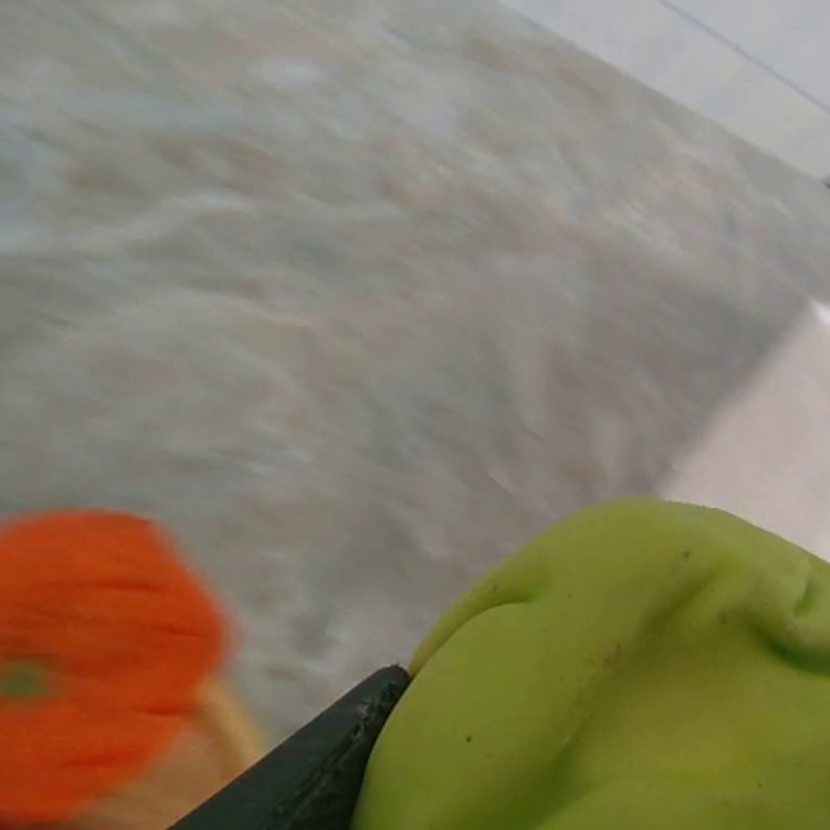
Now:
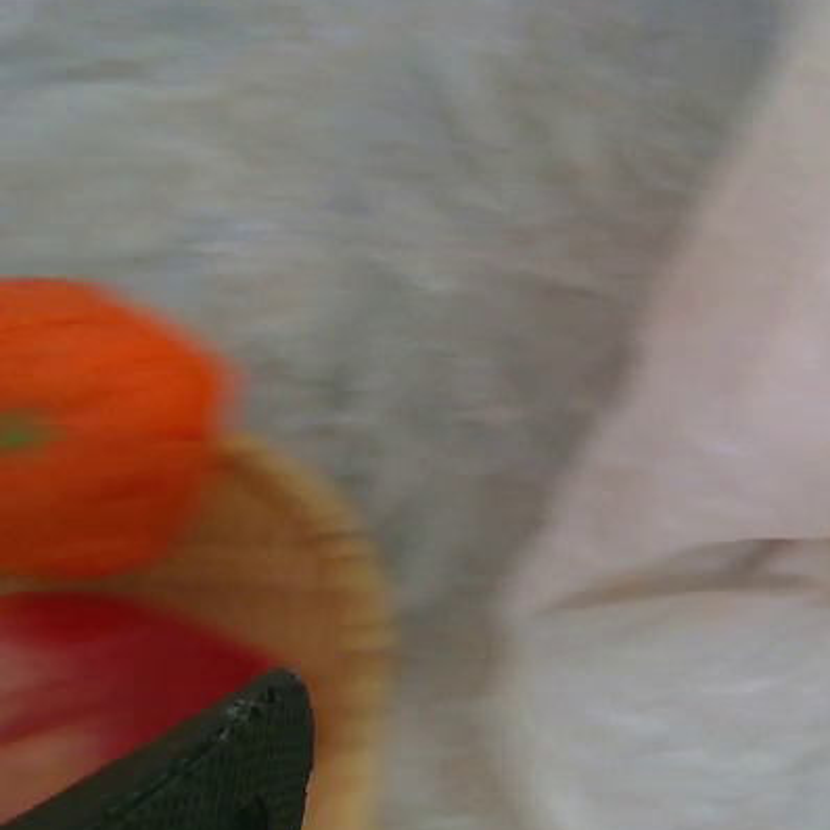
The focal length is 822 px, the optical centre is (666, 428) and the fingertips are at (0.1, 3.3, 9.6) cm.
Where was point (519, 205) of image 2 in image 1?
[536, 492]
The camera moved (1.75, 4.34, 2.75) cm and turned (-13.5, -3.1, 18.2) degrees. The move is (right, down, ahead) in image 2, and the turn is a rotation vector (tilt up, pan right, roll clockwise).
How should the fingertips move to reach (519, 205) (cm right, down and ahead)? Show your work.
Same point in image 1: (536, 492)
Lens distortion: small
Without the rotation = (536, 492) rotated by (13.5, 3.1, -18.2) degrees = (576, 331)
Parallax in y = 331 − 205 = 126 px
Pixels from centre = 331 − 428 = -97 px
Depth = (focal length × move down − pixels from centre × move ahead) ÷ parallax = (822 × 4.34 − (-97) × 2.75) ÷ 126 = (3567.48 − (-266.75)) ÷ 126 = 3834.23 ÷ 126 = 30.4 cm
Right of the camera = (x − centre x) × depth ÷ focal length = (519 − 666) × 30.4 ÷ 822 = -5.4 cm
Down from the camera = (y − centre y) × depth ÷ focal length = (205 − 428) × 30.4 ÷ 822 = -8.2 cm
Offset = (right, down, depth) − fingertips = (-5.4, -8.2, 30.4) − (0.1, 3.3, 9.6) = (-5.5, -11.5, 20.8) cm
Is that point where the fingertips would close? no
